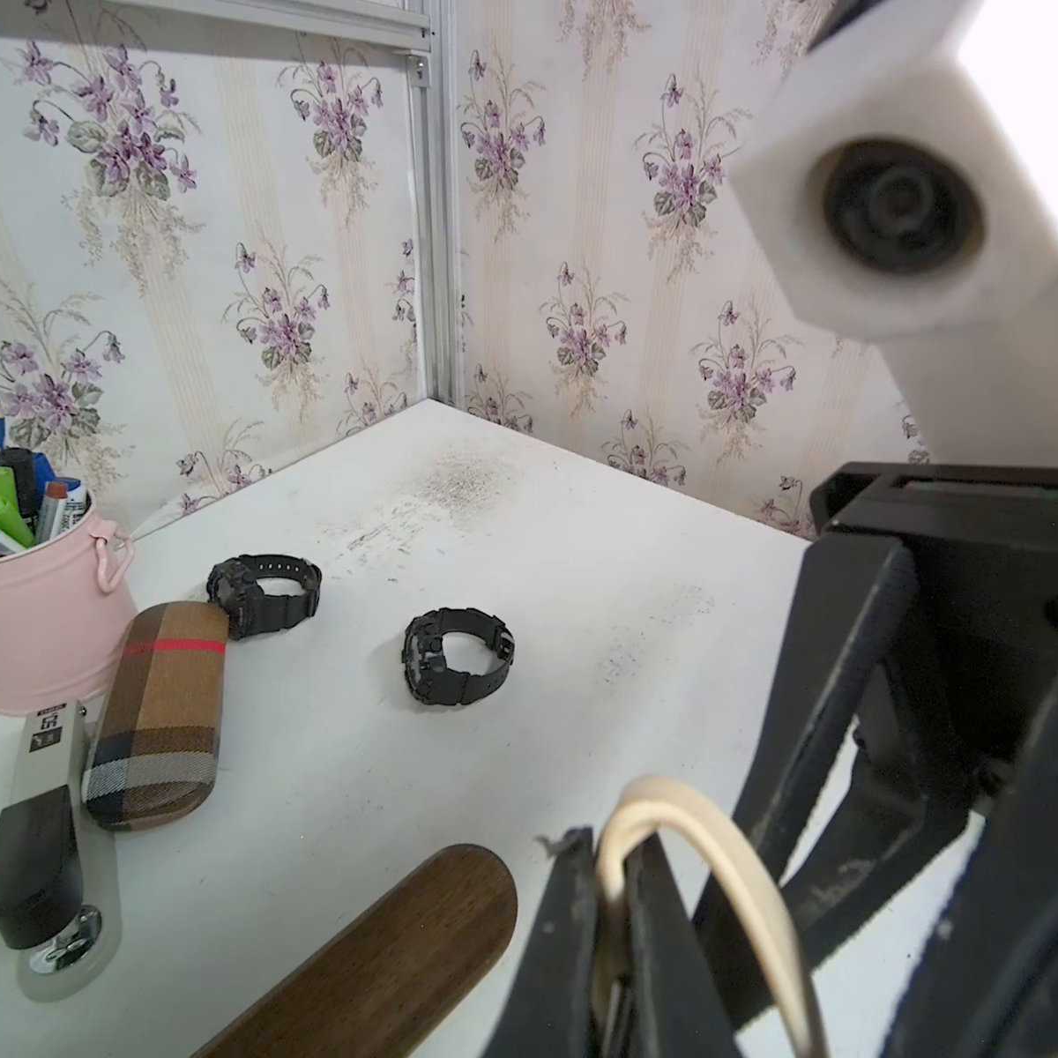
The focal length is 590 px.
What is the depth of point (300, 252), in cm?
63.3
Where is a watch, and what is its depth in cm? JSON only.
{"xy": [257, 611], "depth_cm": 43.4}
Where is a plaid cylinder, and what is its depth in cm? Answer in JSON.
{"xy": [151, 773], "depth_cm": 33.1}
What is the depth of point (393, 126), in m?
0.682
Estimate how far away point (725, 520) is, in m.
0.671
